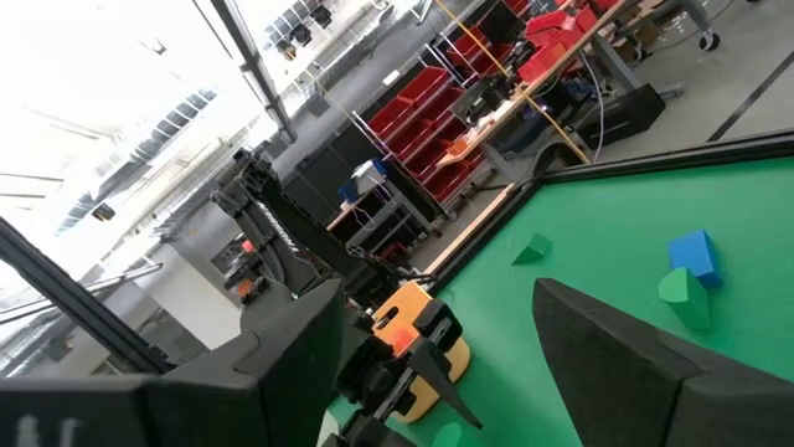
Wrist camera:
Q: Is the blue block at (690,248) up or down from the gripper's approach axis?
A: down
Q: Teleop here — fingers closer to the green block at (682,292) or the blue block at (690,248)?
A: the green block
